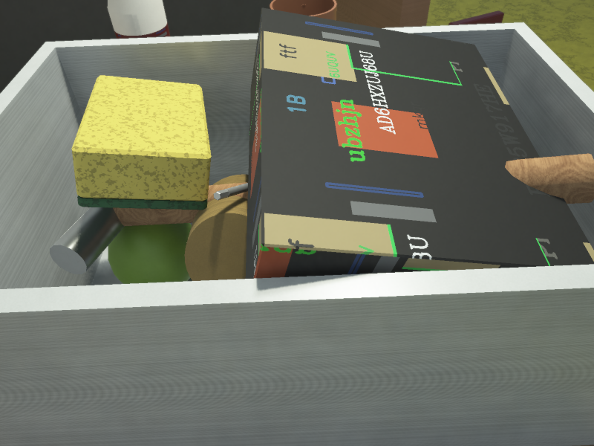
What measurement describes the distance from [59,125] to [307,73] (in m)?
0.21

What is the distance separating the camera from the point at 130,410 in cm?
24.0

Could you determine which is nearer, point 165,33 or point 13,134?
point 13,134

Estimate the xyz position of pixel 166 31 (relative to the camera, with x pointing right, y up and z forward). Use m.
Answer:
(-0.150, 0.220, 0.527)

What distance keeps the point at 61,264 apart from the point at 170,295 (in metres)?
0.17

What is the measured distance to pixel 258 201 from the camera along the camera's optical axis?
20.0cm

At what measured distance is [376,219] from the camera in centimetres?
19.5

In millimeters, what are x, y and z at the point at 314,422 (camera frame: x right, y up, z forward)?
(10, -113, 258)

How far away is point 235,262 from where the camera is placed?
26.7cm

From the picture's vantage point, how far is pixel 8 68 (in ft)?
2.41

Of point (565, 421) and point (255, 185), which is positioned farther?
point (565, 421)

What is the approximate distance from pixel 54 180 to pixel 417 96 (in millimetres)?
269

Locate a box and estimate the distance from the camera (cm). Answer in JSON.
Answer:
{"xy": [388, 158], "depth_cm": 22.3}

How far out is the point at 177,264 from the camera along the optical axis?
352 millimetres

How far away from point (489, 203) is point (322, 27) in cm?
16.1

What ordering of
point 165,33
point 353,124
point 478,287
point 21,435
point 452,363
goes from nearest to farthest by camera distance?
point 478,287 < point 452,363 < point 353,124 < point 21,435 < point 165,33

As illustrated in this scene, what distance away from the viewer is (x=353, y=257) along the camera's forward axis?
0.602 feet

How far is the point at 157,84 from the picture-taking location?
0.34 m
